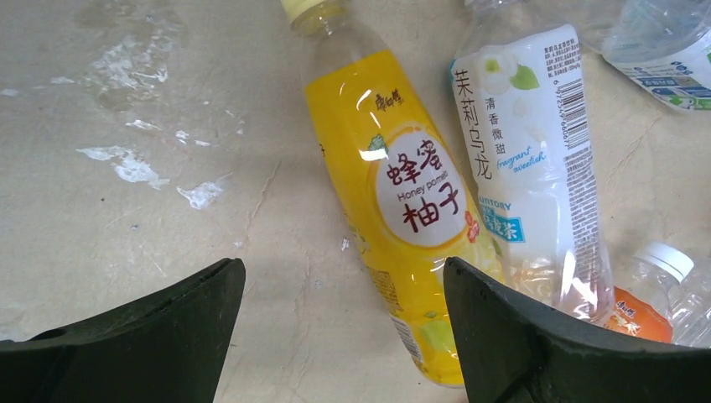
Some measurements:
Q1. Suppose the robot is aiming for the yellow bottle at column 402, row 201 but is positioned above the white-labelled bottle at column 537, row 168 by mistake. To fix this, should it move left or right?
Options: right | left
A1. left

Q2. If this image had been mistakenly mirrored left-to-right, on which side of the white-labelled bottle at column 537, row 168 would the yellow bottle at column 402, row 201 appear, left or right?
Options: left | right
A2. right

